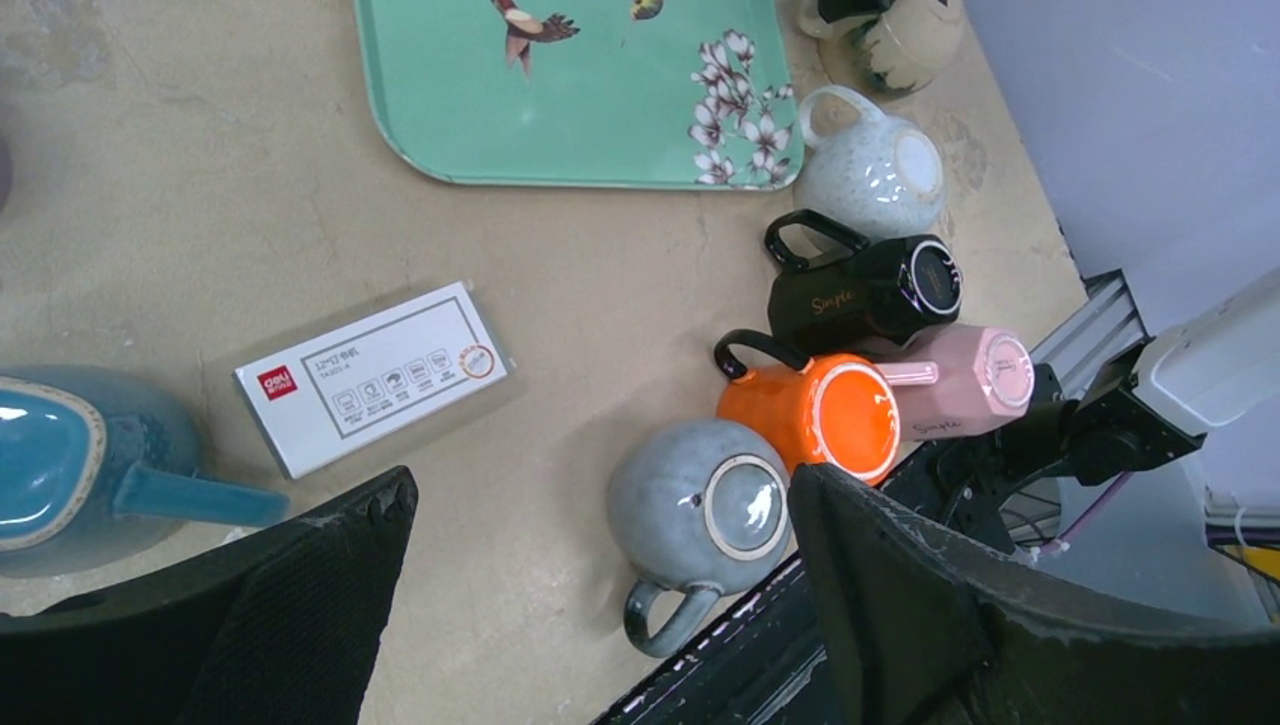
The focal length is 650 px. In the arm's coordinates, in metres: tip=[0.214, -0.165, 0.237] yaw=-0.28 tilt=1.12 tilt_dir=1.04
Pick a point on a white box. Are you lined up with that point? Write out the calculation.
White box: at (370, 376)
Going straight down, the gripper lands at: (436, 501)
Error right in the image ≈ -0.041 m
Error up in the image ≈ 0.056 m
Image right, in the arm's axes = (cos(yaw), sin(yaw)) = (cos(-0.28), sin(-0.28)) = (0.961, -0.276)
Image up, in the arm's axes = (-sin(yaw), cos(yaw)) = (0.276, 0.961)
Move = error right × image right + error up × image up = -0.041 × (0.961, -0.276) + 0.056 × (0.276, 0.961) = (-0.024, 0.065) m
New position = tip + move = (0.214, -0.165) + (-0.024, 0.065) = (0.190, -0.100) m
Length of the move = √((-0.024)² + 0.065²) = 0.069 m
Lined up (within 0.02 m)? 0.069 ≥ 0.02, so no
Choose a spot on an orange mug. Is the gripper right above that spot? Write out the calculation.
Orange mug: at (815, 404)
Going straight down, the gripper lands at: (436, 501)
Error right in the image ≈ 0.190 m
Error up in the image ≈ 0.056 m
Image right, in the arm's axes = (cos(yaw), sin(yaw)) = (cos(-0.28), sin(-0.28)) = (0.961, -0.276)
Image up, in the arm's axes = (-sin(yaw), cos(yaw)) = (0.276, 0.961)
Move = error right × image right + error up × image up = 0.190 × (0.961, -0.276) + 0.056 × (0.276, 0.961) = (0.198, 0.001) m
New position = tip + move = (0.214, -0.165) + (0.198, 0.001) = (0.412, -0.164) m
Length of the move = √(0.198² + 0.001²) = 0.198 m
Lined up (within 0.02 m)? 0.198 ≥ 0.02, so no
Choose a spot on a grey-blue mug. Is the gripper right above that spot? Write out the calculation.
Grey-blue mug: at (699, 524)
Going straight down, the gripper lands at: (436, 501)
Error right in the image ≈ 0.113 m
Error up in the image ≈ -0.011 m
Image right, in the arm's axes = (cos(yaw), sin(yaw)) = (cos(-0.28), sin(-0.28)) = (0.961, -0.276)
Image up, in the arm's axes = (-sin(yaw), cos(yaw)) = (0.276, 0.961)
Move = error right × image right + error up × image up = 0.113 × (0.961, -0.276) + (-0.011) × (0.276, 0.961) = (0.106, -0.042) m
New position = tip + move = (0.214, -0.165) + (0.106, -0.042) = (0.320, -0.207) m
Length of the move = √(0.106² + (-0.042)²) = 0.114 m
Lined up (within 0.02 m)? 0.114 ≥ 0.02, so no
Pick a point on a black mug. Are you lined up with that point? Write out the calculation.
Black mug: at (864, 295)
Going straight down, the gripper lands at: (436, 501)
Error right in the image ≈ 0.234 m
Error up in the image ≈ 0.128 m
Image right, in the arm's axes = (cos(yaw), sin(yaw)) = (cos(-0.28), sin(-0.28)) = (0.961, -0.276)
Image up, in the arm's axes = (-sin(yaw), cos(yaw)) = (0.276, 0.961)
Move = error right × image right + error up × image up = 0.234 × (0.961, -0.276) + 0.128 × (0.276, 0.961) = (0.260, 0.058) m
New position = tip + move = (0.214, -0.165) + (0.260, 0.058) = (0.474, -0.107) m
Length of the move = √(0.260² + 0.058²) = 0.266 m
Lined up (within 0.02 m)? 0.266 ≥ 0.02, so no
